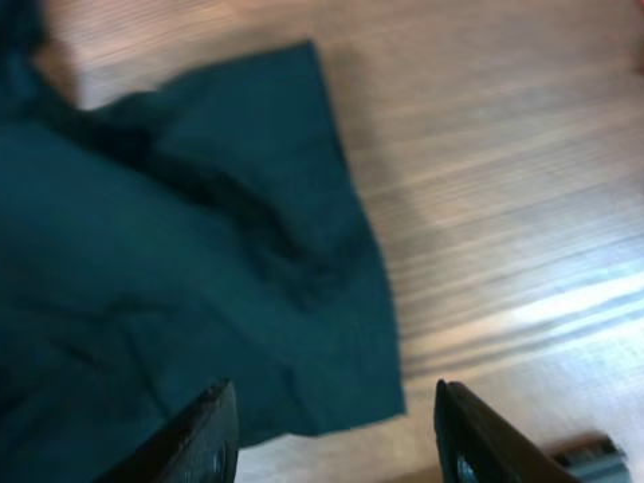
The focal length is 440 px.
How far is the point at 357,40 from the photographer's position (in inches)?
10.27

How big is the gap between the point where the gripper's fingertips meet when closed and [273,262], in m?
0.187

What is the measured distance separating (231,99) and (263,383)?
0.183 metres

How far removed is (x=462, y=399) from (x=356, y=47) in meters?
0.234

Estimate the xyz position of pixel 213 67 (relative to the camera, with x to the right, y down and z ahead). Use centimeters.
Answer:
(-6.4, -10.4, 26.4)

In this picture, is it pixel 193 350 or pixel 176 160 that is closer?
pixel 176 160

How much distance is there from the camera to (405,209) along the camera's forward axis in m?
0.279

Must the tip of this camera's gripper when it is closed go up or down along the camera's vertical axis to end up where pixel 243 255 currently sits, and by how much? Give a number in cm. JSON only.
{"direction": "up", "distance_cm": 2.6}

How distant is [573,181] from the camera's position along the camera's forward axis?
0.274 metres

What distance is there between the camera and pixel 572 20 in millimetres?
256

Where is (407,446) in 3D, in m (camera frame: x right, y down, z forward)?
(0.062, 0.148, 0.310)

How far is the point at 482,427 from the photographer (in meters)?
0.069

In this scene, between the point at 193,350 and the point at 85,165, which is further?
the point at 193,350

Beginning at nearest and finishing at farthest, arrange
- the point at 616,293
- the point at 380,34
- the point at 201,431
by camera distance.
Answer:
the point at 201,431 < the point at 380,34 < the point at 616,293

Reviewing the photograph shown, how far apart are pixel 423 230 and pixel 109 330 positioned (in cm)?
21.9

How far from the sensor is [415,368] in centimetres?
29.9

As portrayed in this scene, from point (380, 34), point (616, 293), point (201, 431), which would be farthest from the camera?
point (616, 293)

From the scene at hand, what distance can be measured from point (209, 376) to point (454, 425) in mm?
244

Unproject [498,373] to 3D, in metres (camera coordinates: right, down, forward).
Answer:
(0.124, 0.093, 0.299)

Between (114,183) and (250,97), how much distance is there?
0.314 ft

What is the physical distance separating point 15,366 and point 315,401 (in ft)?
0.670

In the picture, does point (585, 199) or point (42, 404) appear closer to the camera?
point (585, 199)

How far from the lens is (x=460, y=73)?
10.35 inches

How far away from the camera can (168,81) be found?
267 millimetres

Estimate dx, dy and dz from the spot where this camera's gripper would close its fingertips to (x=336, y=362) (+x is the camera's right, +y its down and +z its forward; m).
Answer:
(0.005, 0.045, 0.191)

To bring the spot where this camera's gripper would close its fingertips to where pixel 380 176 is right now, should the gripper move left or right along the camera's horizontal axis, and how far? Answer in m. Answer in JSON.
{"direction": "right", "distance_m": 0.032}

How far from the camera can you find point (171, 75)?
267mm
